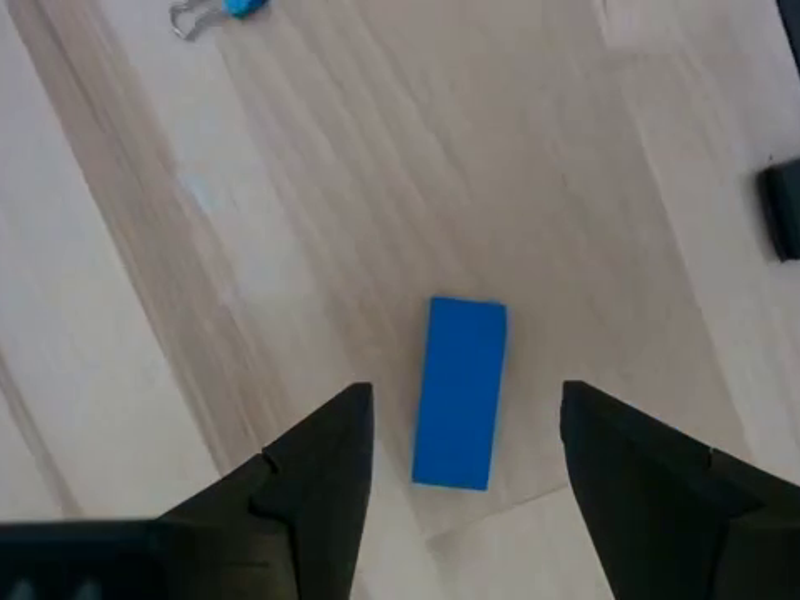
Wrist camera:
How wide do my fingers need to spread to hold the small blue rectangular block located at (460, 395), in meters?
0.021 meters
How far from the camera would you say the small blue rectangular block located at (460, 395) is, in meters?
0.141 meters
